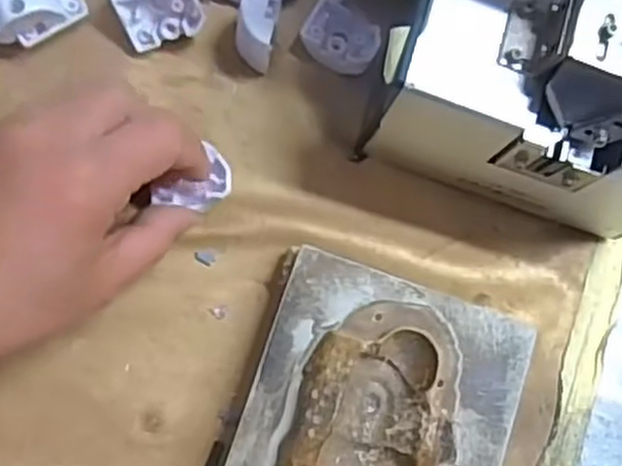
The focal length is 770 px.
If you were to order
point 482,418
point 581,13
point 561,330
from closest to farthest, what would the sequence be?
point 581,13
point 482,418
point 561,330

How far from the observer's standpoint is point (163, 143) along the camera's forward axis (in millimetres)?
266

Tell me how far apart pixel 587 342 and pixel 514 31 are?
142 millimetres

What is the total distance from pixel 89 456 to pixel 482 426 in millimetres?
152

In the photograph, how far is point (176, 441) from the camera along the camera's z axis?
29.9 centimetres

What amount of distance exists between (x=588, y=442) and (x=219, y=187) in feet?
0.624

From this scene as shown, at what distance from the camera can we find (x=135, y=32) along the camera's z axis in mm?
326

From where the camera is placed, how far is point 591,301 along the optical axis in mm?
336

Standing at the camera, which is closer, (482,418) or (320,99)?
(482,418)

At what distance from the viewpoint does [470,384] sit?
297mm

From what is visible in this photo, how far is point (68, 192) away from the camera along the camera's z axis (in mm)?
246

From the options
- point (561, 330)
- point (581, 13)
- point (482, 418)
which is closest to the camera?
point (581, 13)

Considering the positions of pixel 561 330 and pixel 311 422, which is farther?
pixel 561 330

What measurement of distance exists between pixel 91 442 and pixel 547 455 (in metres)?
0.187

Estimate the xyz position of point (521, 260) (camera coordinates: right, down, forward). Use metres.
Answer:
(0.093, 0.012, 0.333)

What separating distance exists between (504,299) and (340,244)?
0.250 feet

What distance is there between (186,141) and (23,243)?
65 mm

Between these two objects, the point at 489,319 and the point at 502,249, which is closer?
the point at 489,319

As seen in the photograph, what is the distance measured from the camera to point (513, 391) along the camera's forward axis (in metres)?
0.299

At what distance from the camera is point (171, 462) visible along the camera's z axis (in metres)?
0.298

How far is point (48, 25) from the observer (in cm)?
31.8

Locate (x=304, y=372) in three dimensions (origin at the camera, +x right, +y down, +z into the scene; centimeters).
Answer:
(-0.2, 5.3, 28.8)

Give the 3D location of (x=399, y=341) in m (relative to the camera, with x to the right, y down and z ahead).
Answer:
(0.035, 0.042, 0.296)
